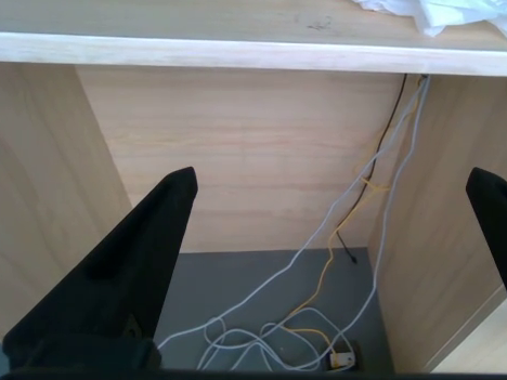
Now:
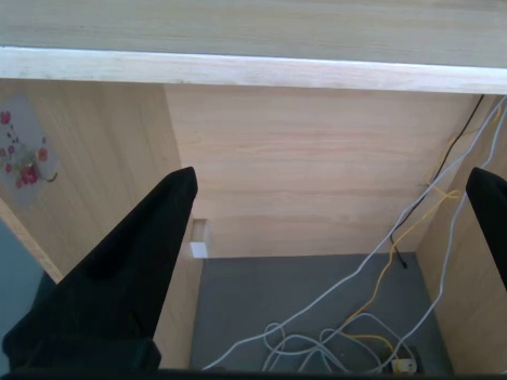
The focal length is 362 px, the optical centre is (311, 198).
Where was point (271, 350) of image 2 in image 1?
[209, 343]
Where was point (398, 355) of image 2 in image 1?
[334, 349]
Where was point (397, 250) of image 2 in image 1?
[344, 245]
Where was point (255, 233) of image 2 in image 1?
[199, 227]
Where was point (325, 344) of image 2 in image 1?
[264, 338]
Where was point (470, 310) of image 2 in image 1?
[403, 304]
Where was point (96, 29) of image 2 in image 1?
out of view
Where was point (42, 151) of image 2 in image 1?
out of view
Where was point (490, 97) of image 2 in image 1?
[410, 90]
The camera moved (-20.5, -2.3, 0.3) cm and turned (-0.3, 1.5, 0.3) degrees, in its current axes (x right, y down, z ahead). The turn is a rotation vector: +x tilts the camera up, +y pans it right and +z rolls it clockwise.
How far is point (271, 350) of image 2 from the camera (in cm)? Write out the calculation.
Match in image 1: (209, 343)
Lens distortion: small
With the camera's turn undone = (209, 343) rotated by (0.3, -1.5, -0.3) degrees = (200, 342)
Shift in x = 200 - 271 = -71 px
Pixels from centre = 200 - 311 = -111 px
Depth = (focal length · move right - pixels from centre · move ahead) / shift = (362 · (-20.5) - (-111) · 0.3) / (-71) = (-7421 - (-33.3)) / (-71) = -7387.7 / (-71) = 104.1 cm
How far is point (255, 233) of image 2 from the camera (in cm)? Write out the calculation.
Match in image 1: (199, 227)
Lens distortion: small
With the camera's turn undone = (199, 227) rotated by (0.3, -1.5, -0.3) degrees = (189, 226)
Shift in x = 189 - 255 = -66 px
Pixels from centre = 189 - 311 = -122 px
Depth = (focal length · move right - pixels from centre · move ahead) / shift = (362 · (-20.5) - (-122) · 0.3) / (-66) = (-7421 - (-36.6)) / (-66) = -7384.4 / (-66) = 111.9 cm
